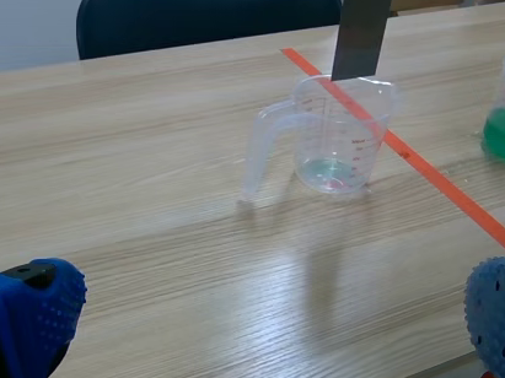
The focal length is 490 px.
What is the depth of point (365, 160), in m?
0.44
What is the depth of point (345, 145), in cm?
41.5
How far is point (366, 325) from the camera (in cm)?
35.5
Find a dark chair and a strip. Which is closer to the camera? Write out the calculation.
Dark chair: at (209, 0), depth ≈ 75.6 cm
Strip: at (366, 12), depth ≈ 34.1 cm
Depths: 34.1 < 75.6
Closer: strip
